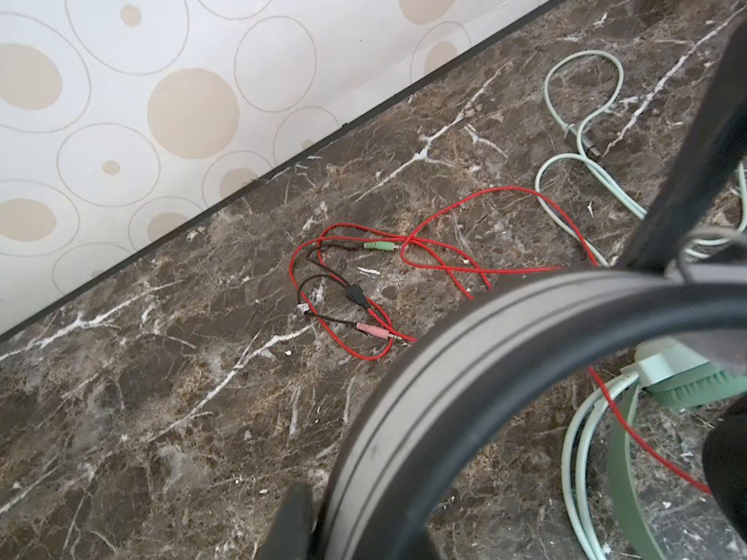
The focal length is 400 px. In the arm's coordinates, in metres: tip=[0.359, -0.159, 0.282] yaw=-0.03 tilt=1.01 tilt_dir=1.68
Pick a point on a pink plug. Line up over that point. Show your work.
Pink plug: at (371, 329)
Going straight down, the gripper lands at: (343, 506)
Gap right in the image ≈ -0.028 m, ignoring height (the point only appears right of the landing spot because of the viewpoint)
Gap up in the image ≈ 0.156 m
Image right, in the arm's axes = (cos(yaw), sin(yaw)) = (cos(-0.03), sin(-0.03)) = (1.000, -0.030)
Image up, in the arm's axes = (-sin(yaw), cos(yaw)) = (0.030, 1.000)
Move = gap right × image right + gap up × image up = -0.028 × (1.000, -0.030) + 0.156 × (0.030, 1.000) = (-0.023, 0.157) m
Goal = tip + move = (0.359, -0.159) + (-0.023, 0.157) = (0.336, -0.002) m
Distance to move = √((-0.023)² + 0.157²) = 0.159 m
Lined up to begin with (within 0.02 m)? 0.159 ≥ 0.02, so no
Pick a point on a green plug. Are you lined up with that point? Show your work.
Green plug: at (379, 245)
Going straight down, the gripper lands at: (343, 506)
Gap right in the image ≈ -0.014 m, ignoring height (the point only appears right of the landing spot because of the viewpoint)
Gap up in the image ≈ 0.246 m
Image right, in the arm's axes = (cos(yaw), sin(yaw)) = (cos(-0.03), sin(-0.03)) = (1.000, -0.030)
Image up, in the arm's axes = (-sin(yaw), cos(yaw)) = (0.030, 1.000)
Move = gap right × image right + gap up × image up = -0.014 × (1.000, -0.030) + 0.246 × (0.030, 1.000) = (-0.007, 0.246) m
Goal = tip + move = (0.359, -0.159) + (-0.007, 0.246) = (0.352, 0.087) m
Distance to move = √((-0.007)² + 0.246²) = 0.246 m
Lined up (within 0.02 m)? 0.246 ≥ 0.02, so no
